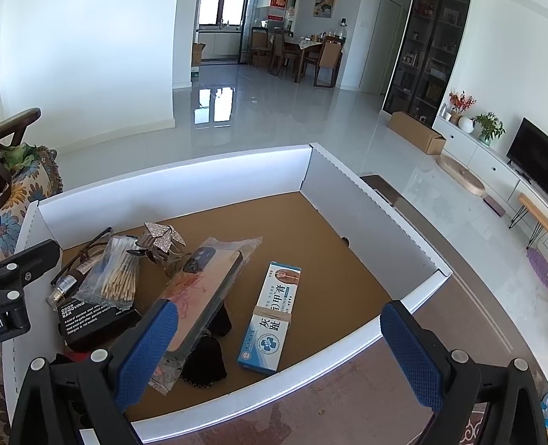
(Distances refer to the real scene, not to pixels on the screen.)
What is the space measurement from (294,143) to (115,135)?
4.399ft

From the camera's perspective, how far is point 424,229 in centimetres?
44.7

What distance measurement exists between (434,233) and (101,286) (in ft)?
1.844

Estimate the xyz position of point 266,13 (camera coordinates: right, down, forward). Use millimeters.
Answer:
(-174, -4276, 3844)

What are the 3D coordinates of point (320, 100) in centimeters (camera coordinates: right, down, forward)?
(58.9, -156.8, 294.4)

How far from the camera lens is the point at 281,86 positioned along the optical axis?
125.39 inches

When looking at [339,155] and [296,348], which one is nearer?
[296,348]

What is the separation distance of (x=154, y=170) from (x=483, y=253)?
1891 millimetres

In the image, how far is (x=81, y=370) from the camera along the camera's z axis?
0.165 ft

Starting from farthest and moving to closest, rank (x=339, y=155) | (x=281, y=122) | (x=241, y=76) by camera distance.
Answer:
(x=241, y=76)
(x=281, y=122)
(x=339, y=155)

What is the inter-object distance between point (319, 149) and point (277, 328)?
29.2cm

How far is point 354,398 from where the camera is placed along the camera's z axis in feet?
0.705

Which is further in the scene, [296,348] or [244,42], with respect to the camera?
[244,42]

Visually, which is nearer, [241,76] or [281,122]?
[281,122]

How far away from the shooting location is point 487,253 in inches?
50.51

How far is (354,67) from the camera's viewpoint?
3.567 meters

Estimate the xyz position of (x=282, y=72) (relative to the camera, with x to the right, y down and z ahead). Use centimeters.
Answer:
(14.3, -261.7, 386.2)

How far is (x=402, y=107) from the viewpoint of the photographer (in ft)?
8.821

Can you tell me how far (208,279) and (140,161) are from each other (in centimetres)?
137.5

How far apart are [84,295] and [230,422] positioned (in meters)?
0.193

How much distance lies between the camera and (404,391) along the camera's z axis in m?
0.219

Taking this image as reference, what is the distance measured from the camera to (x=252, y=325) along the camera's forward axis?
24.7 centimetres

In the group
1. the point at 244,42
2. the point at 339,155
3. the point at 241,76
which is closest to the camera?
the point at 339,155
